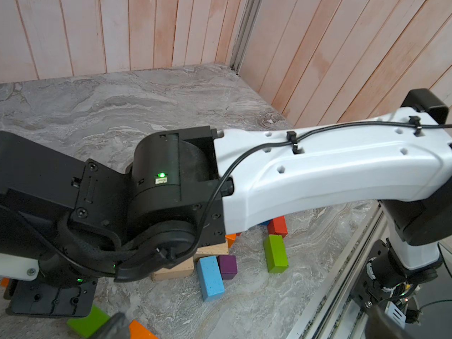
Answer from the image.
<question>Is the green brick at <273, 244> on the gripper's right or left side?</question>
<answer>right</answer>
<question>What distance along the pointing axis separates the jaws from the green brick at <273, 244>, in mm?</question>
<answer>about 285 millimetres</answer>
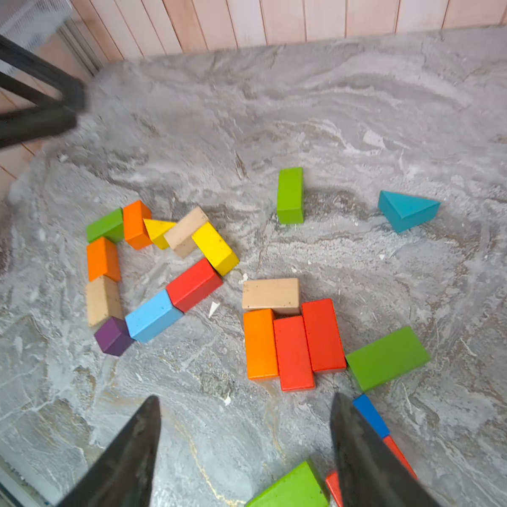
<question>Is the plain tan block at <276, 294> on the gripper's right or left side?</question>
<answer>right</answer>
<question>What distance along the pointing axis separates the jaws from the purple cube, in mm?</question>
<answer>about 187 millimetres</answer>
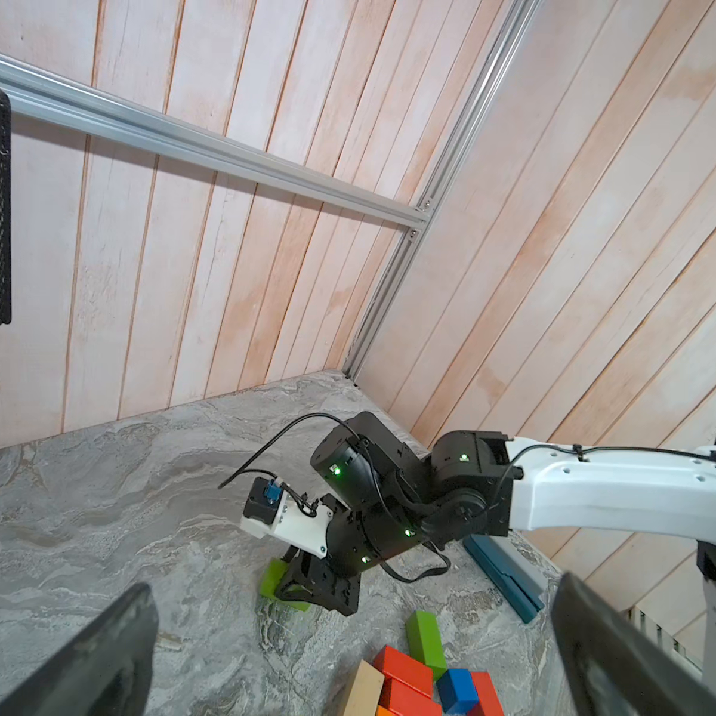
<question>Is the orange block at <394, 664> on the gripper's right or left side?</question>
<answer>right</answer>
<question>What distance along the pointing axis separates the jaws from the orange block at <394, 664>, in mm?</question>
<answer>about 185 millimetres</answer>
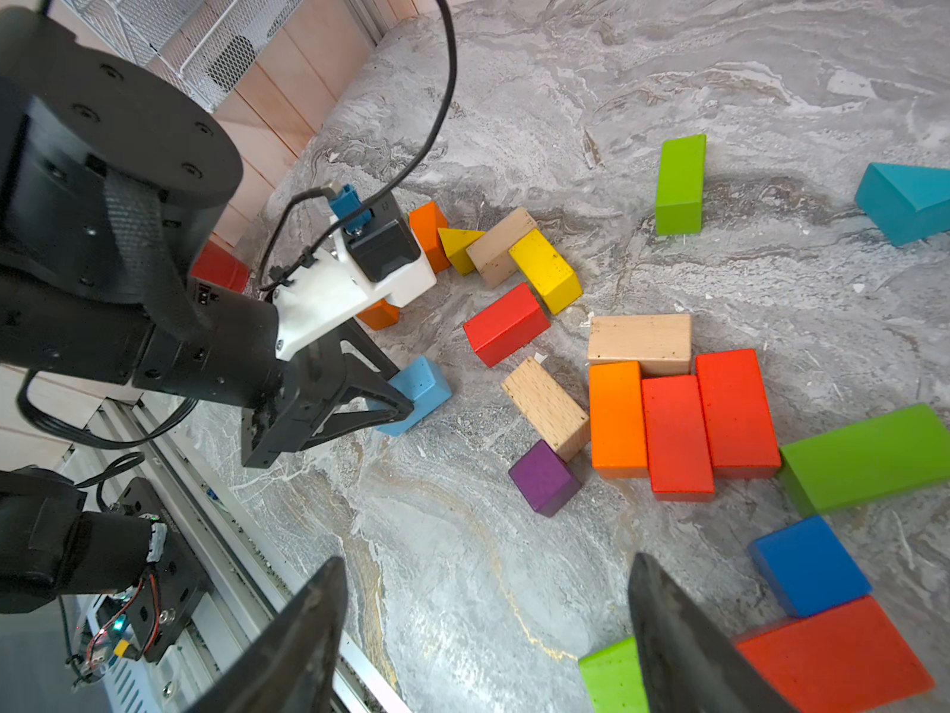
<question>Is the small green block at <610, 669> on the gripper's right or left side?</question>
<answer>right</answer>
<question>What distance along the pointing axis separates the jaws from the orange brick at <614, 379>, in mm?</question>
<answer>about 147 millimetres</answer>
